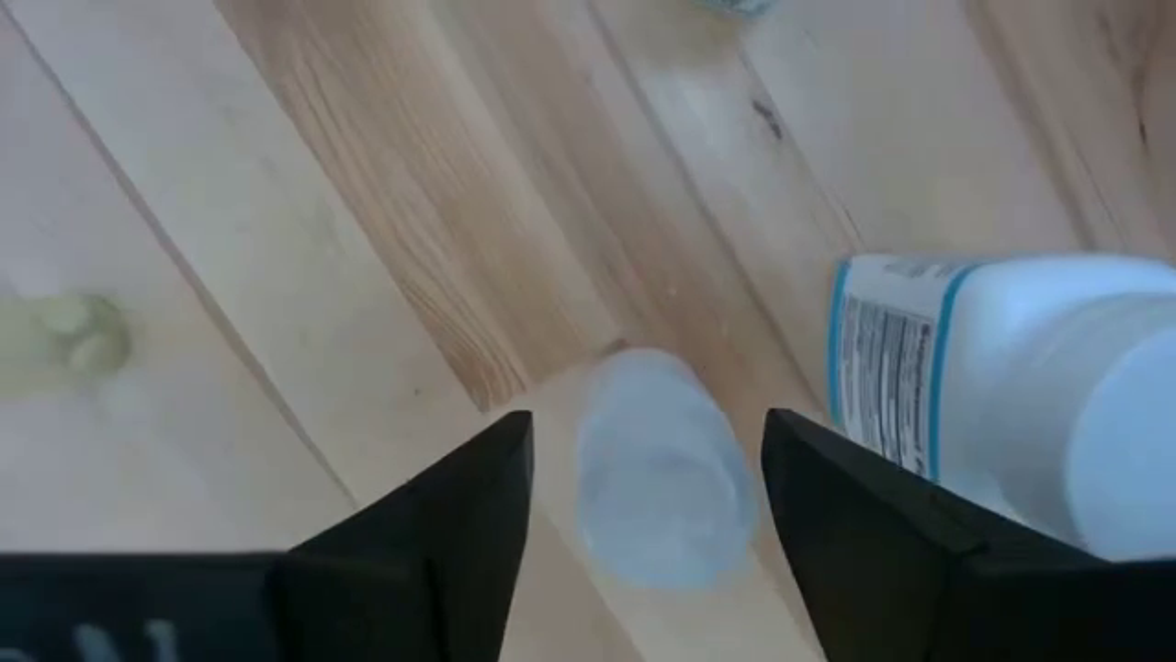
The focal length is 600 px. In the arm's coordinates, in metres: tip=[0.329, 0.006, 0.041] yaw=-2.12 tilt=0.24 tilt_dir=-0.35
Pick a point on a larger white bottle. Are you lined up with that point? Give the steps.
Larger white bottle: at (1020, 394)
Spot straight below the gripper: (654, 438)
Offset right in the picture ≈ 0.052 m
Offset up in the picture ≈ 0.013 m
Picture right, in the arm's axes = (cos(yaw), sin(yaw)) = (cos(-2.12), sin(-2.12)) = (-0.522, -0.853)
Picture up, in the arm's axes = (-sin(yaw), cos(yaw)) = (0.853, -0.522)
Move = offset right × picture right + offset up × picture up = 0.052 × (-0.522, -0.853) + 0.013 × (0.853, -0.522) = (-0.016, -0.051) m
New position = tip + move = (0.329, 0.006) + (-0.016, -0.051) = (0.313, -0.045) m
Distance to move = √((-0.016)² + (-0.051)²) = 0.053 m
Lined up (within 0.02 m)? 0.053 ≥ 0.02, so no
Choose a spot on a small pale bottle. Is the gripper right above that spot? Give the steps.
Small pale bottle: at (656, 467)
Spot straight below the gripper: (654, 438)
Offset right in the picture ≈ 0.001 m
Offset up in the picture ≈ -0.003 m
Picture right, in the arm's axes = (cos(yaw), sin(yaw)) = (cos(-2.12), sin(-2.12)) = (-0.522, -0.853)
Picture up, in the arm's axes = (-sin(yaw), cos(yaw)) = (0.853, -0.522)
Move = offset right × picture right + offset up × picture up = 0.001 × (-0.522, -0.853) + (-0.003) × (0.853, -0.522) = (-0.003, 0.001) m
New position = tip + move = (0.329, 0.006) + (-0.003, 0.001) = (0.326, 0.007) m
Distance to move = √((-0.003)² + 0.001²) = 0.003 m
Lined up (within 0.02 m)? 0.003 < 0.02, so yes
